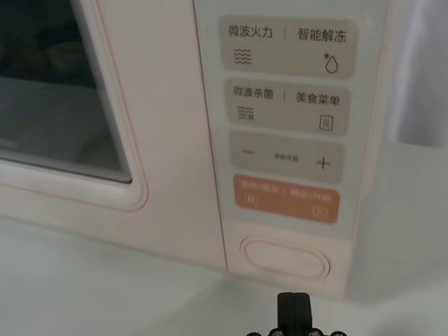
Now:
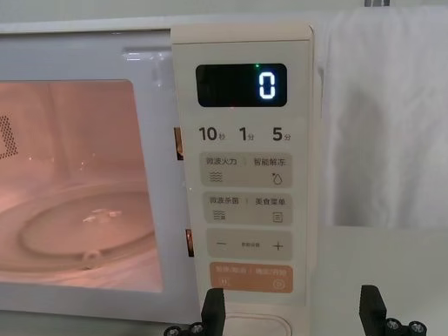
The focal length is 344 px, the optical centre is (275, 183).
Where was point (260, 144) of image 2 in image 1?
[310, 3]
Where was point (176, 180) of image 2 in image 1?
[188, 59]
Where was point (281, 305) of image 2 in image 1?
[320, 236]
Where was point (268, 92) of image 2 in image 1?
out of view
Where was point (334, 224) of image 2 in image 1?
[398, 140]
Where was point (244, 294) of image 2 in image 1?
[275, 218]
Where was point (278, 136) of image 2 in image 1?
out of view
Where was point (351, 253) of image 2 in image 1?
[415, 177]
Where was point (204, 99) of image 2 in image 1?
out of view
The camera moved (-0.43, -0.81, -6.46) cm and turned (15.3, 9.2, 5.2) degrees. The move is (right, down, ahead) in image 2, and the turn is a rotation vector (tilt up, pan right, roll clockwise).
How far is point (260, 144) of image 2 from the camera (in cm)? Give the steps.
In image 1: (310, 3)
Lens distortion: small
Without the rotation = (310, 3) rotated by (-15.3, -9.2, -5.2) degrees = (243, 108)
Disparity in y = 108 - 144 = -36 px
Pixels from centre = 108 - 183 = -75 px
Depth = (focal length × move down - pixels from centre × move ahead) / disparity = (344 × (-0.81) - (-75) × (-6.46)) / (-36) = (-278.64 - 484.5) / (-36) = -763.14 / (-36) = 21.2 cm
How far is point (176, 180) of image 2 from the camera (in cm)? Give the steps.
In image 1: (188, 59)
Lens distortion: small
Without the rotation = (188, 59) rotated by (-15.3, -9.2, -5.2) degrees = (126, 163)
Disparity in x = 126 - 176 = -50 px
Pixels from centre = 126 - 275 = -149 px
Depth = (focal length × move right - pixels from centre × move ahead) / disparity = (344 × (-0.43) - (-149) × (-6.46)) / (-50) = (-147.92 - 962.54) / (-50) = -1110.46 / (-50) = 22.2 cm
